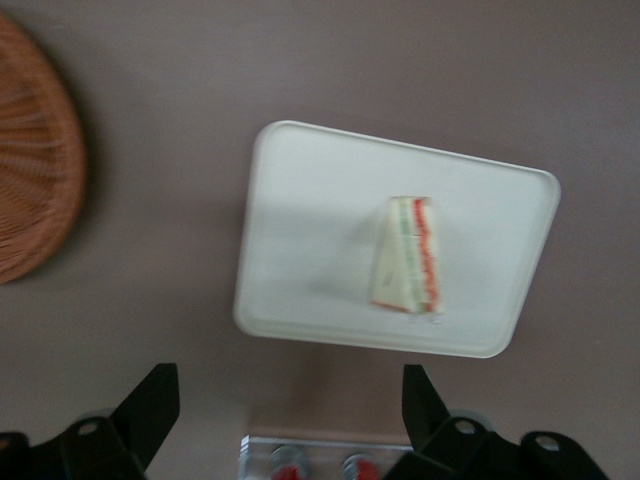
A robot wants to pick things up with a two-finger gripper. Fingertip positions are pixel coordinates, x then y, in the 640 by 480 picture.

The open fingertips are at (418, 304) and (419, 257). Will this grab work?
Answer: No

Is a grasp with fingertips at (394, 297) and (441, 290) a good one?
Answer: Yes

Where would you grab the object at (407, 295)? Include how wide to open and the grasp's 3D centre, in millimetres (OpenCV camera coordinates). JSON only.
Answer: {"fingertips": [[395, 279], [442, 274]], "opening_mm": 63, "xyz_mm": [123, 41, 496]}

